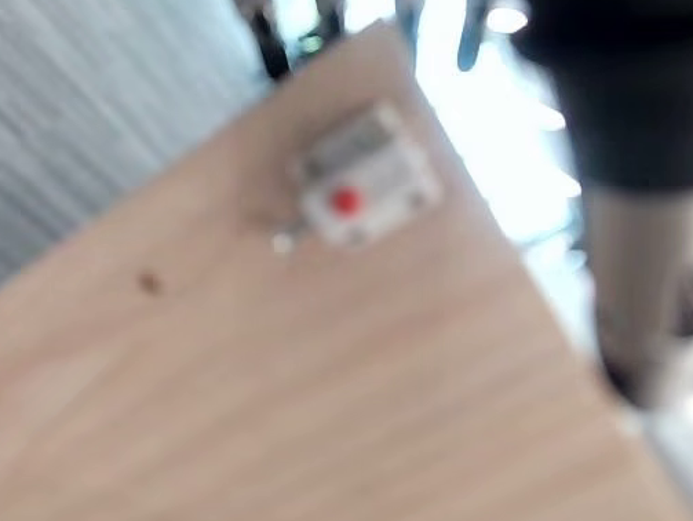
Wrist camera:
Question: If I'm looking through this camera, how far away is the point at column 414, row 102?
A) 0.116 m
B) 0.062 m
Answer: A

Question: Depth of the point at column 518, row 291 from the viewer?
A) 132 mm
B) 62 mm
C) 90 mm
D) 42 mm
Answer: A

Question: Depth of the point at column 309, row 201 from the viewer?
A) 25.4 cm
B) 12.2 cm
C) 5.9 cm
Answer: B

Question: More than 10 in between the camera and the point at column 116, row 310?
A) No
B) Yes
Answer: A

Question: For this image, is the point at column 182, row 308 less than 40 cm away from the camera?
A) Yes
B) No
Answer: A

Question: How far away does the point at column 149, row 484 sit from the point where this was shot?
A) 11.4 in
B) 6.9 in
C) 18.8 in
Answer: B

